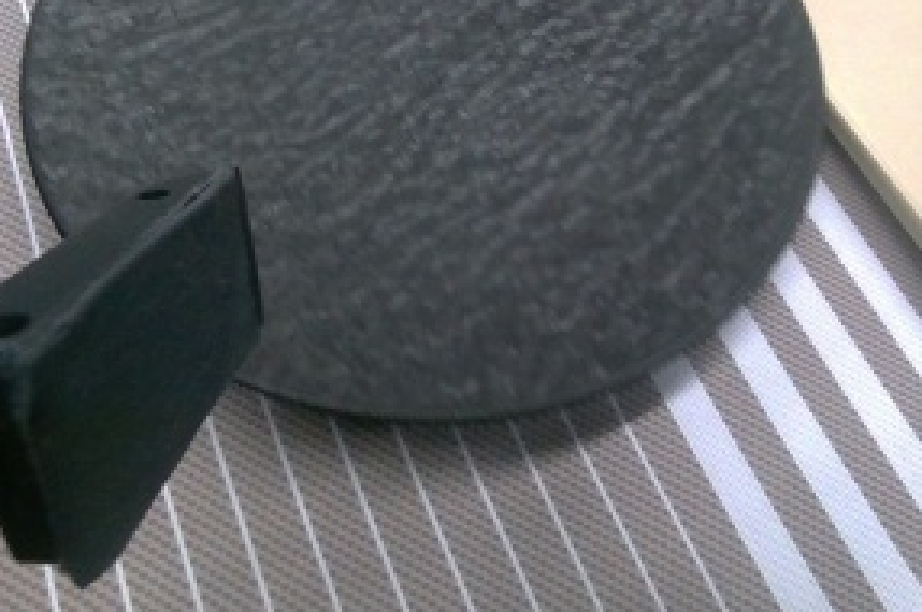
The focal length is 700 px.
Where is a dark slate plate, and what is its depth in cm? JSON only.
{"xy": [488, 53], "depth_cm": 20.6}
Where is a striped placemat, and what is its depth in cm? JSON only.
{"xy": [810, 487], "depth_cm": 17.5}
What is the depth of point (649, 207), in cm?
18.5
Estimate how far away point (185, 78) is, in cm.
18.6
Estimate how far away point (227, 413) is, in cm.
16.5
